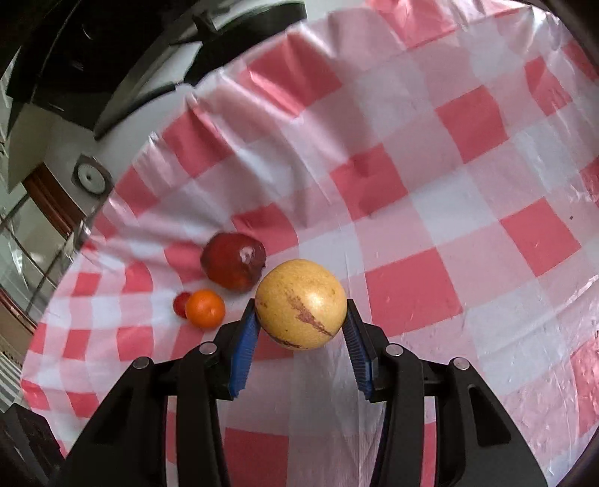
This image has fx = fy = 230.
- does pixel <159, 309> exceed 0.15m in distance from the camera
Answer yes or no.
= yes
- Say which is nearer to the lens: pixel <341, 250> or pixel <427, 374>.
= pixel <427, 374>
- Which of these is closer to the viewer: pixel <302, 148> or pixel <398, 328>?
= pixel <398, 328>
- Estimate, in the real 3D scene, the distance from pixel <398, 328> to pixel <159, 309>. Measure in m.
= 0.287
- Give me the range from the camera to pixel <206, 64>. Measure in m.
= 0.275
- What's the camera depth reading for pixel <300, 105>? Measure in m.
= 0.146
